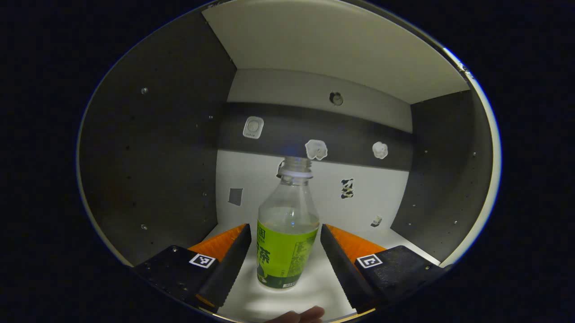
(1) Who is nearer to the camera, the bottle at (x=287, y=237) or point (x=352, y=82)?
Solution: The bottle at (x=287, y=237).
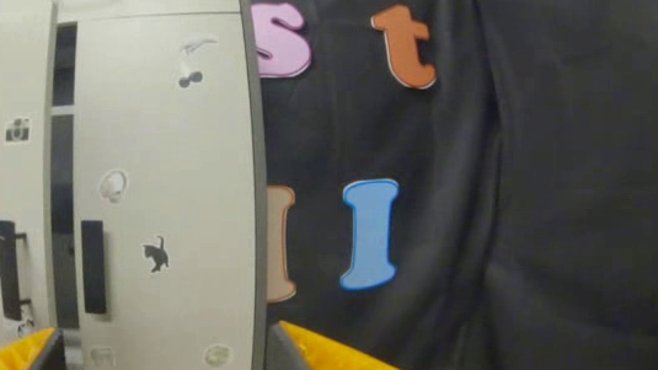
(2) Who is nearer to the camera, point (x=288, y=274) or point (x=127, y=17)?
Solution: Point (x=127, y=17).
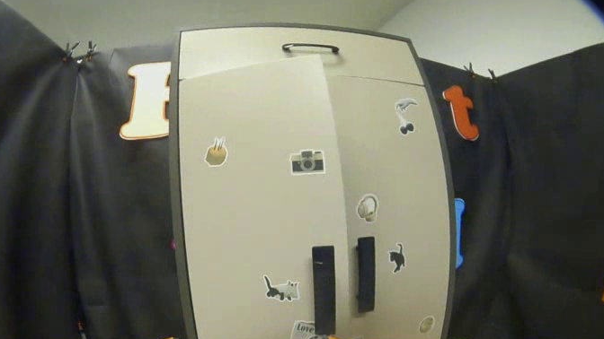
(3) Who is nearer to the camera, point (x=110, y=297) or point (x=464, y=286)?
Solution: Point (x=110, y=297).
